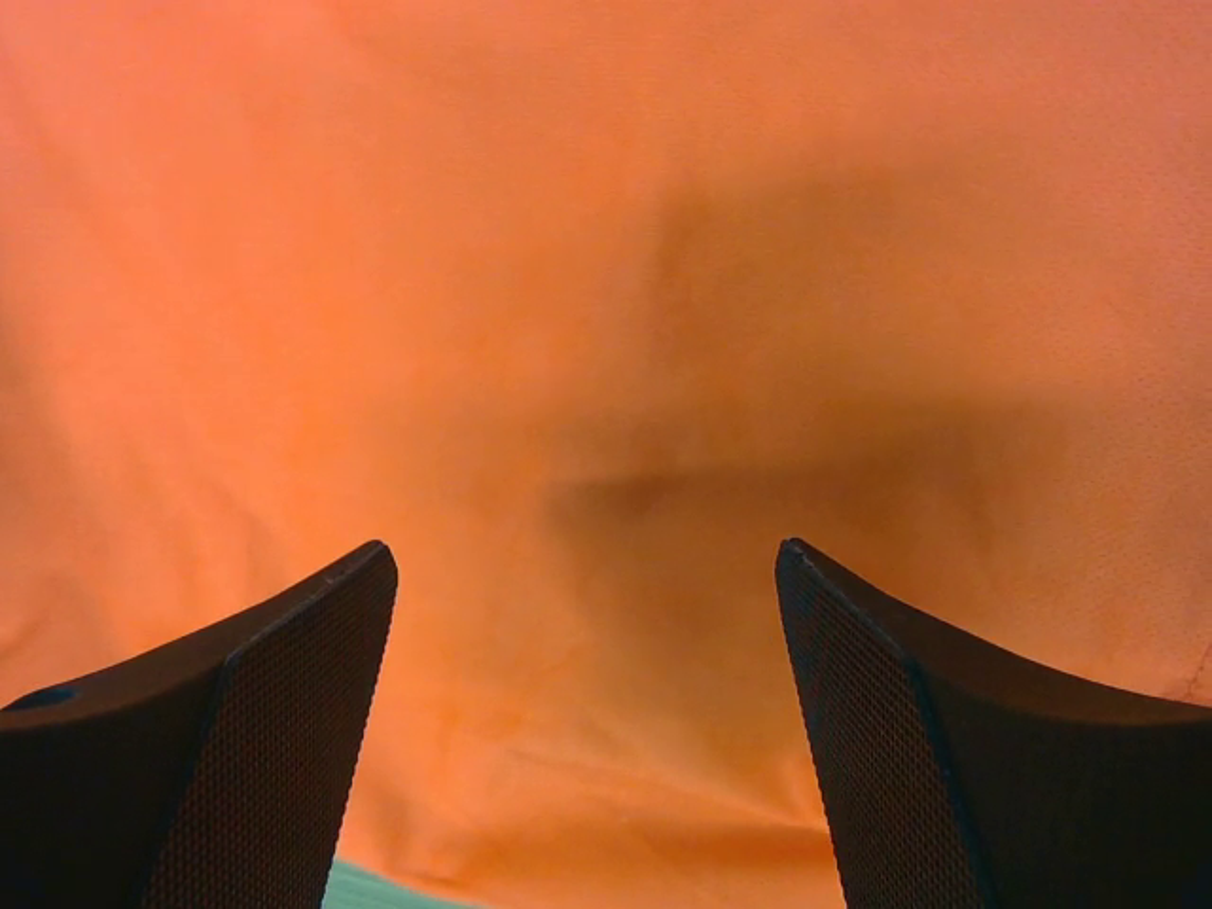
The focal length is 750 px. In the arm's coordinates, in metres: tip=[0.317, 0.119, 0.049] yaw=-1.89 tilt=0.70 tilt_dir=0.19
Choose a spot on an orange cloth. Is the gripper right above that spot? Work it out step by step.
Orange cloth: pixel (578, 302)
Going straight down, the gripper lands at: (643, 500)
Offset right in the image ≈ -0.014 m
Offset up in the image ≈ 0.047 m
Image right, in the arm's axes = (cos(yaw), sin(yaw)) = (cos(-1.89), sin(-1.89)) = (-0.314, -0.949)
Image up, in the arm's axes = (-sin(yaw), cos(yaw)) = (0.949, -0.314)
Move = offset right * image right + offset up * image up = -0.014 * (-0.314, -0.949) + 0.047 * (0.949, -0.314) = (0.049, -0.001) m
Goal = tip + move = (0.317, 0.119) + (0.049, -0.001) = (0.366, 0.118) m
Length of the move = sqrt(0.049^2 + (-0.001)^2) = 0.049 m
Lined up (within 0.02 m)? 0.049 >= 0.02, so no
